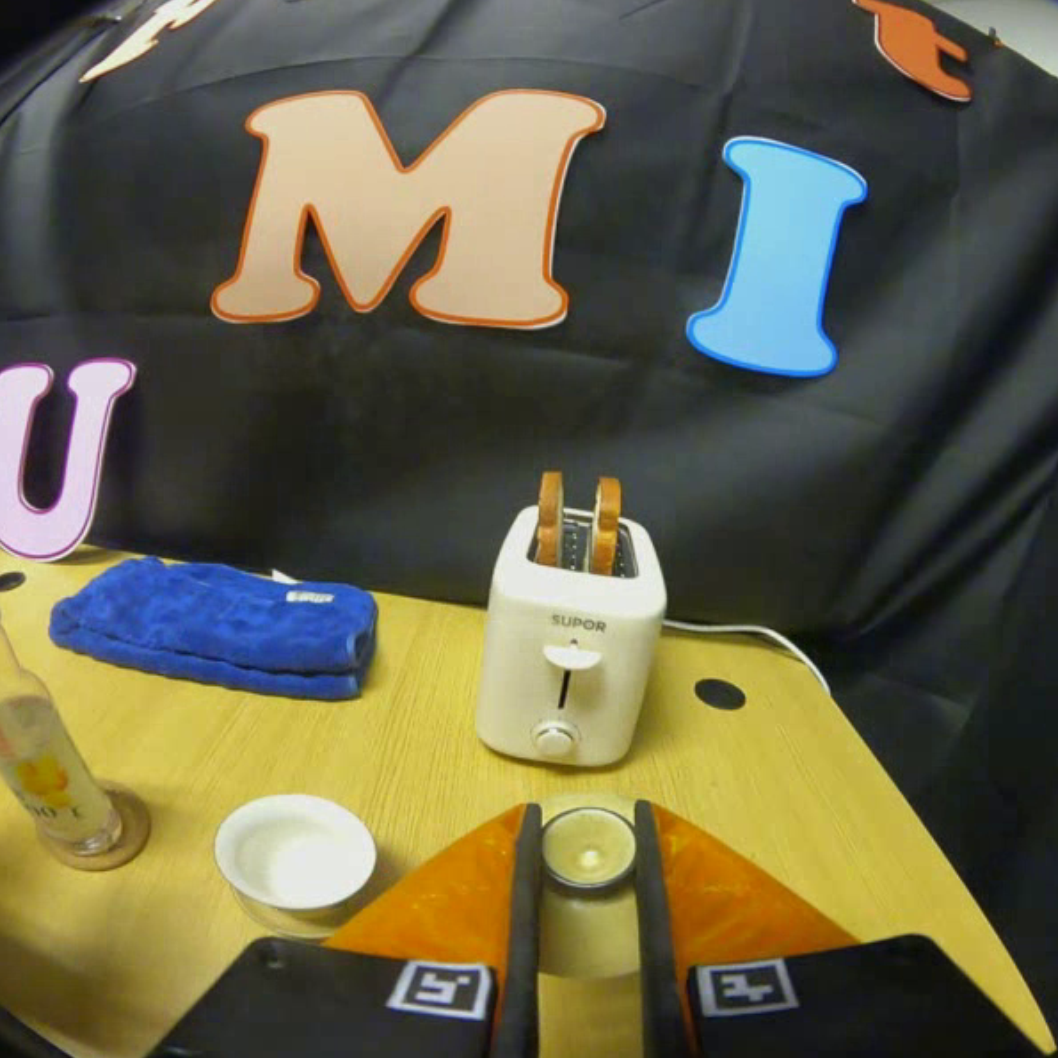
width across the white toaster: 116 millimeters
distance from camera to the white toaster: 373 millimeters
